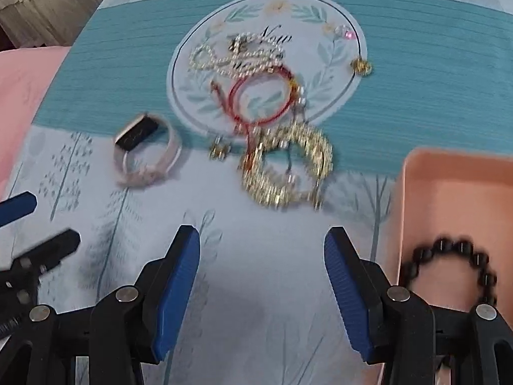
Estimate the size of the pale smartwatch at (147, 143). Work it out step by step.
True size ≈ 6.8 cm
Edge pixels: (147, 112), (147, 185)
Size in pixels = 185 − 112 = 73 px
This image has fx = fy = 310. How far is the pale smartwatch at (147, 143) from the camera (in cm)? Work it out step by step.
Depth = focal length × true size ÷ size in pixels = 310 × 6.8 ÷ 73 = 28.9 cm
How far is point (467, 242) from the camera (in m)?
0.180
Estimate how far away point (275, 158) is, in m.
0.250
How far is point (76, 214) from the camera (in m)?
0.283
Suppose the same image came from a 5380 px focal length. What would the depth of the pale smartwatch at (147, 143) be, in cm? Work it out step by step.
Depth = focal length × true size ÷ size in pixels = 5380 × 6.8 ÷ 73 = 501.2 cm
